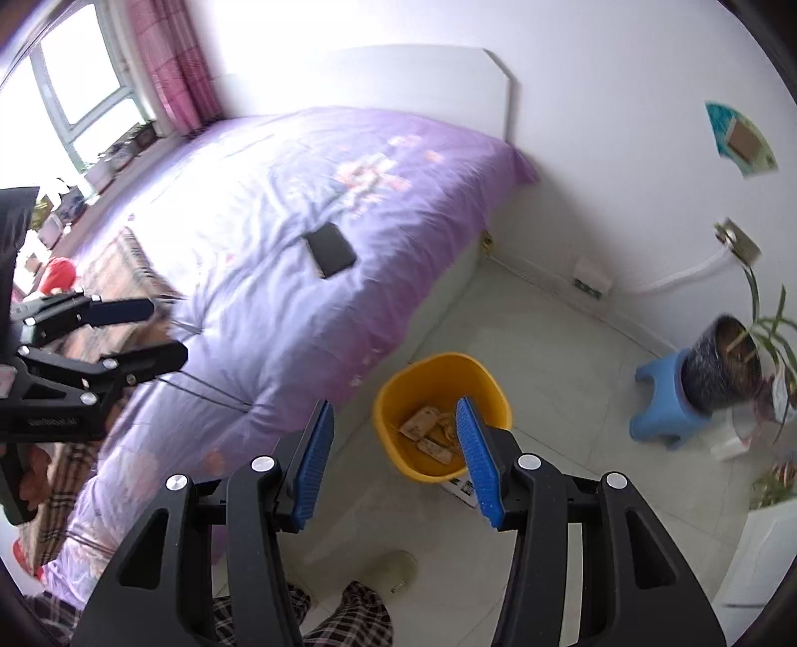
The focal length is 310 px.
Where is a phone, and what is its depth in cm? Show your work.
Location: (330, 250)
Edges: (313, 257), (347, 240)
Apparent size = sqrt((347 - 313)**2 + (257 - 240)**2) = 38 px
True size ~ 7.5 cm
Distance = focal length * true size / apparent size = 310 * 7.5 / 38 = 61.2 cm
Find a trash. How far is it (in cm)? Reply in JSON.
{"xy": [434, 450], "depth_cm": 66.8}
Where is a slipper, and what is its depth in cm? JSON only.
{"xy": [396, 568], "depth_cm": 61.0}
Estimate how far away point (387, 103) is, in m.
0.84
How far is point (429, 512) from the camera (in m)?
0.72
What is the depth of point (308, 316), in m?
0.49
